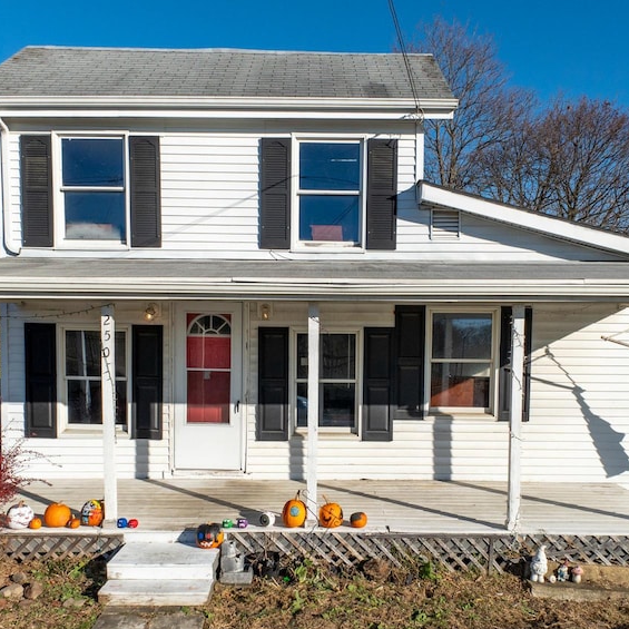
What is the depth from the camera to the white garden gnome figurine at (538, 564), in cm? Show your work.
Edge pixels: (540, 545), (539, 583)
Actual size across the line of sight ≈ 35.3 cm
Apparent size = sqrt((540 - 539)^2 + (583 - 545)^2) = 38 px
Focal length ≈ 530 px
Depth = focal length * actual size / apparent size = 530 * 35.3 / 38 = 492.3 cm
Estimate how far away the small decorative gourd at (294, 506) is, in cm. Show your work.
Edge pixels: (299, 490), (299, 527)
Actual size across the line of sight ≈ 36.6 cm
Apparent size = 527 - 490 = 37 px
Depth = focal length * actual size / apparent size = 530 * 36.6 / 37 = 524.3 cm
